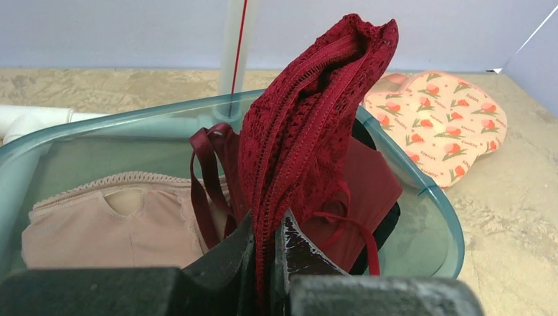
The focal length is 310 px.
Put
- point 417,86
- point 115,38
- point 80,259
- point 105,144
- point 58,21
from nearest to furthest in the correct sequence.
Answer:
point 80,259 → point 105,144 → point 58,21 → point 115,38 → point 417,86

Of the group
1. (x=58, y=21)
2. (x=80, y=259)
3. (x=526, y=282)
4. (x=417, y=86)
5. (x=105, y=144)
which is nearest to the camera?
(x=80, y=259)

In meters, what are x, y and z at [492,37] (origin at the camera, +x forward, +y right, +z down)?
(0.673, 0.479, -0.270)

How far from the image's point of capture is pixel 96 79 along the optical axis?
40.8cm

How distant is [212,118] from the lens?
331mm

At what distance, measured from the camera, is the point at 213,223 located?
220 millimetres

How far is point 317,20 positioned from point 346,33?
0.418m

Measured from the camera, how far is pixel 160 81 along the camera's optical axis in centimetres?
43.3

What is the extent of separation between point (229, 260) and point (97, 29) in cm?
44.3

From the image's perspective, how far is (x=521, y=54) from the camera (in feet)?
2.410

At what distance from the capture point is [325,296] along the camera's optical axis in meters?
0.033

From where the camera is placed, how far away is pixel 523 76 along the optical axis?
2.399 feet

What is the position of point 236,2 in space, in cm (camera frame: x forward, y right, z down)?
(24.9, -3.4, -12.5)

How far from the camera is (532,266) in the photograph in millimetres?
371

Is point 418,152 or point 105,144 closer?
point 105,144

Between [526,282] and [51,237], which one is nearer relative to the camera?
[51,237]

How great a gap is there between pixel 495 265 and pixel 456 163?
0.444ft

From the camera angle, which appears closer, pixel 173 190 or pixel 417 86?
pixel 173 190

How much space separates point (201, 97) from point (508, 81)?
726mm

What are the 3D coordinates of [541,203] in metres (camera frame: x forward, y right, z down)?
(0.455, 0.402, 0.069)

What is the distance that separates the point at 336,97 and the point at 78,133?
231 mm

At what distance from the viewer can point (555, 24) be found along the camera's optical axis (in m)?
0.671

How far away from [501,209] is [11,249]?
0.548 m
